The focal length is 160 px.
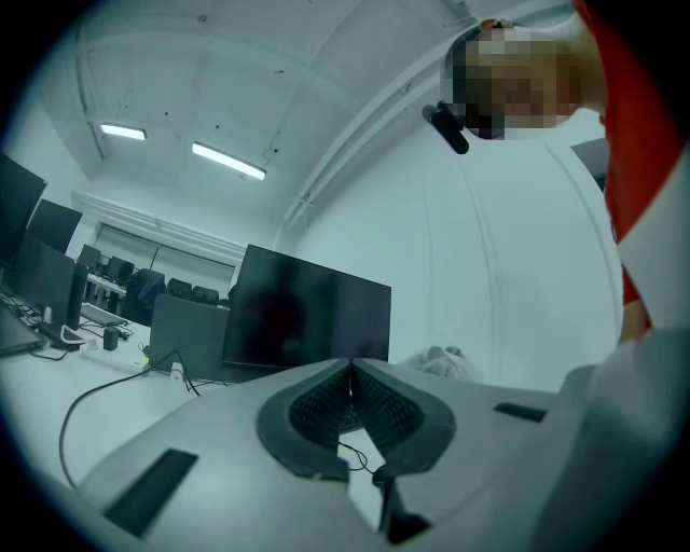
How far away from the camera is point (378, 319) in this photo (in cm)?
65.7

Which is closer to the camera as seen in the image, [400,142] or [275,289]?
[275,289]

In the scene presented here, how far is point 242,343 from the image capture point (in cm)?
38.9

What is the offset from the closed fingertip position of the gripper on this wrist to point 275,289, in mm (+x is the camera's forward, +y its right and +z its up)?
(360, -220, 11)

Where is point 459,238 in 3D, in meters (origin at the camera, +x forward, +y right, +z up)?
(0.725, 0.590, 0.190)

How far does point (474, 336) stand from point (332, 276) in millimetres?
646

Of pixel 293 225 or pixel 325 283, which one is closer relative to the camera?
pixel 325 283

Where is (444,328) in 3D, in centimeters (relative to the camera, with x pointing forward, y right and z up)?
(67.8, 47.0, -25.0)

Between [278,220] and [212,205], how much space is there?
1.437 meters

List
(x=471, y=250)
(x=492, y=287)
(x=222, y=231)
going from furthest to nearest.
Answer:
(x=222, y=231) > (x=471, y=250) > (x=492, y=287)

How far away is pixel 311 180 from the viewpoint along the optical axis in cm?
209.6

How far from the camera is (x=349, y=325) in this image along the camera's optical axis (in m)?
0.578

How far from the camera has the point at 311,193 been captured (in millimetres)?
2411

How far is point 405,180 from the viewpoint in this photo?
116.8cm

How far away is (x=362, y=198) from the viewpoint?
5.381ft

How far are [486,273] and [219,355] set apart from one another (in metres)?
1.064

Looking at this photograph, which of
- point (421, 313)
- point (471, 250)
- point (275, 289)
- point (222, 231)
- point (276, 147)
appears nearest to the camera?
point (275, 289)

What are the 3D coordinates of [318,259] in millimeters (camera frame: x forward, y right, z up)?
(2107, -349, 214)

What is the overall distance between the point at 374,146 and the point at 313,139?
0.932 metres

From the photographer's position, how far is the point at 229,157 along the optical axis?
5.439 feet

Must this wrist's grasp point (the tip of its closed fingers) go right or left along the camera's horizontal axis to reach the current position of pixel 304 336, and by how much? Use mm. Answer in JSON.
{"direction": "left", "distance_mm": 136}

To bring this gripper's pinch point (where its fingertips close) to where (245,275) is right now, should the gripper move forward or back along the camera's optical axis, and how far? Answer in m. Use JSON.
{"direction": "forward", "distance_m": 0.324}

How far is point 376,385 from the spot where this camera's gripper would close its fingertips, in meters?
0.036

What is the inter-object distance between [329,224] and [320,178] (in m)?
0.713

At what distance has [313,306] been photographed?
0.521 m

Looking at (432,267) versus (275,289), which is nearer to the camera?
(275,289)

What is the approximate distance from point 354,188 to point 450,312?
5.881 feet
